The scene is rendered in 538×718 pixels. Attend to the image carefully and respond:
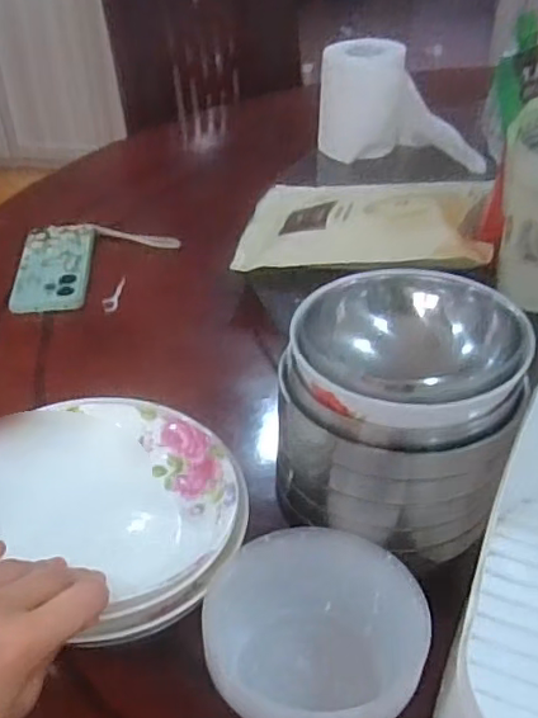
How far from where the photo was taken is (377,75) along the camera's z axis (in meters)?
0.907

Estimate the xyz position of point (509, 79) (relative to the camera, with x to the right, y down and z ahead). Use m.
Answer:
(0.194, -0.219, 0.671)

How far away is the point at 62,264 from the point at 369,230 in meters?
0.330

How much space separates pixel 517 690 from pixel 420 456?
0.470ft

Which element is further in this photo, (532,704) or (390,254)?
(390,254)

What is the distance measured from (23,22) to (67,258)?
7.103 feet

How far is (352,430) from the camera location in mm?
405

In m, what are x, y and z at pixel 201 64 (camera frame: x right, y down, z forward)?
(-0.129, -0.506, 1.406)

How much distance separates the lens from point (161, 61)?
1.380 meters

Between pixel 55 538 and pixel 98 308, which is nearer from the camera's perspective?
pixel 55 538

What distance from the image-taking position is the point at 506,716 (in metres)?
0.372

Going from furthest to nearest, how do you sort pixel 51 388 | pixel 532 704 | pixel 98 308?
1. pixel 98 308
2. pixel 51 388
3. pixel 532 704

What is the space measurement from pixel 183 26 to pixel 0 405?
3.122ft

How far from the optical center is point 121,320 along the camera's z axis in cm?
74.4

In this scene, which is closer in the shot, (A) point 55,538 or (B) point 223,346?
(A) point 55,538

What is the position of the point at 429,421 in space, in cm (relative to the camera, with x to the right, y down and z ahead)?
(8.6, 3.7, 39.7)

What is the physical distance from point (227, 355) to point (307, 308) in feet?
0.920

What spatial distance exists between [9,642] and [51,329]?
1.577ft

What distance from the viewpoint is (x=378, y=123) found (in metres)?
0.928

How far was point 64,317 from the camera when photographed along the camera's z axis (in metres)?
0.745

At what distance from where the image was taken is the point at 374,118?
0.925 m

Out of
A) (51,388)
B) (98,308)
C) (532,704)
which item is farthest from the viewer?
(98,308)

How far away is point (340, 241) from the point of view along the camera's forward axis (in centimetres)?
73.9
